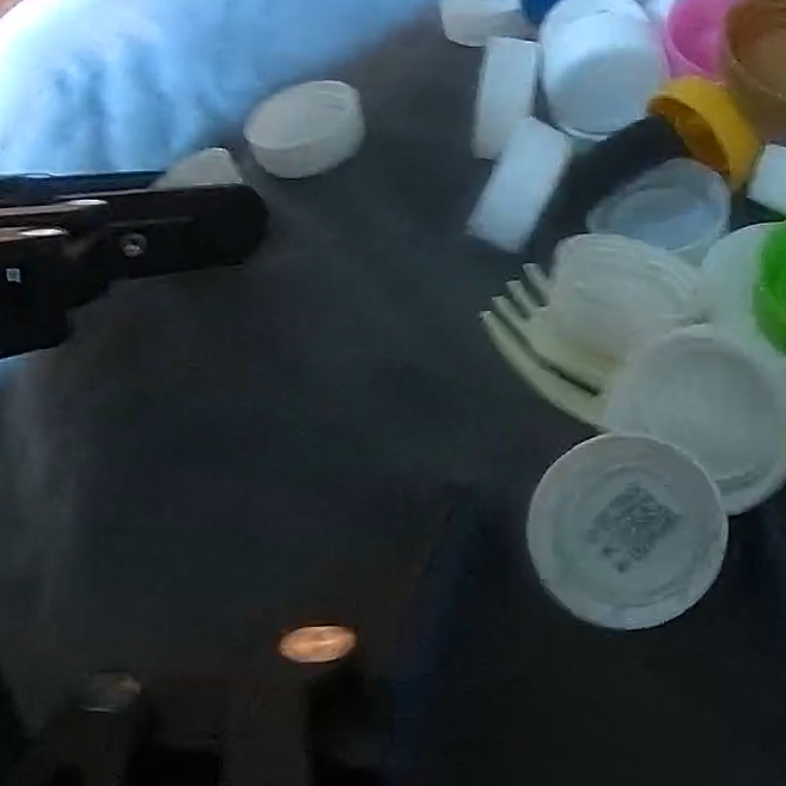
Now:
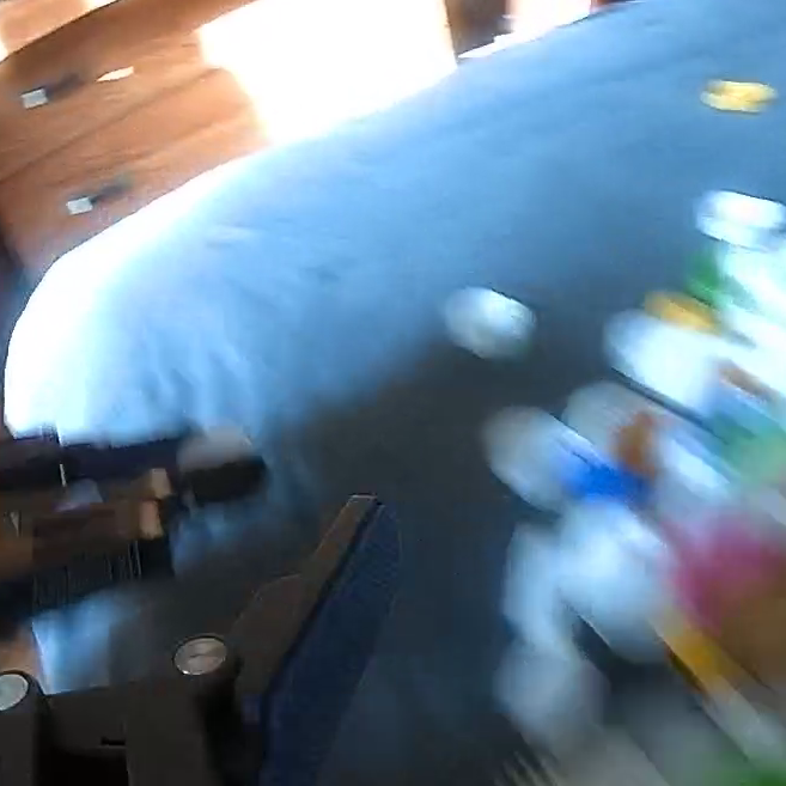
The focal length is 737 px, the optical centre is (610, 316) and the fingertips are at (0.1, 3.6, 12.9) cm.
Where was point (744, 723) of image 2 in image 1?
[779, 176]
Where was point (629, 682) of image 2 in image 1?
[626, 157]
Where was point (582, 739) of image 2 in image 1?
[573, 230]
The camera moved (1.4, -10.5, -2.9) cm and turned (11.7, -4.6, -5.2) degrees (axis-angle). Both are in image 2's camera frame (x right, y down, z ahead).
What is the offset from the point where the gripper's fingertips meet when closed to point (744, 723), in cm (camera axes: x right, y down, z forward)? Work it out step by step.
Same point in image 1: (779, 176)
Lens distortion: too large to triangulate
Depth by eye ~ 17.8 cm
Right of the camera ~ 3.7 cm
Down from the camera ~ 11.2 cm
Offset = (right, down, depth) - fingertips = (3.7, 11.2, 17.8) - (0.1, 3.6, 12.9) = (3.6, 7.6, 4.9) cm
Between the fingers? no
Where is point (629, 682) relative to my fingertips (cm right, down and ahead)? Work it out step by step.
Same point in image 1: (626, 157)
Lens distortion: too large to triangulate
Depth by eye ~ 19.2 cm
Right of the camera ~ 0.5 cm
Down from the camera ~ 10.5 cm
Offset = (right, down, depth) - fingertips = (0.5, 10.5, 19.2) - (0.1, 3.6, 12.9) = (0.4, 6.9, 6.3) cm
Between the fingers? no
